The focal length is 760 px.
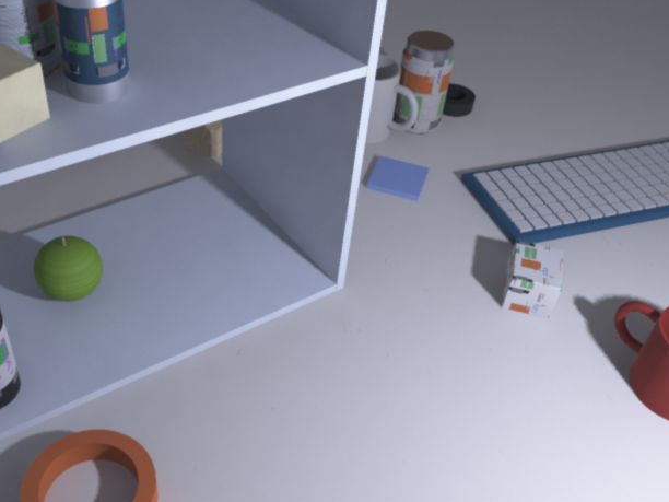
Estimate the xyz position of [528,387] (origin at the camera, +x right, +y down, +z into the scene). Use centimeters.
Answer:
(18.2, 12.8, 72.8)

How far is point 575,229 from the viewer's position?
89.6 cm

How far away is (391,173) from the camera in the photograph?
952 mm

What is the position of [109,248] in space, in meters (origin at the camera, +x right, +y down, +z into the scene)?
(-0.240, -0.002, 0.797)

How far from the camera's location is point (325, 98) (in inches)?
27.26

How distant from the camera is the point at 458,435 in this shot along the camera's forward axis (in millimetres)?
678

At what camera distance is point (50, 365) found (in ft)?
2.21

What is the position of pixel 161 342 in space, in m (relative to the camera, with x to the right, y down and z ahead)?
(-0.164, 0.087, 0.708)

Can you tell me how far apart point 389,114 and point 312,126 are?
0.961 feet

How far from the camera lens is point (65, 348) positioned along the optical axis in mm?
691

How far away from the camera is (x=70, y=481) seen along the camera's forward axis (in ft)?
1.97

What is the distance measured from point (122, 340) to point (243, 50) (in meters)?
0.29

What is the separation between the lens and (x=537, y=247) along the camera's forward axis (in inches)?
32.03

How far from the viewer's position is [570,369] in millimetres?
751
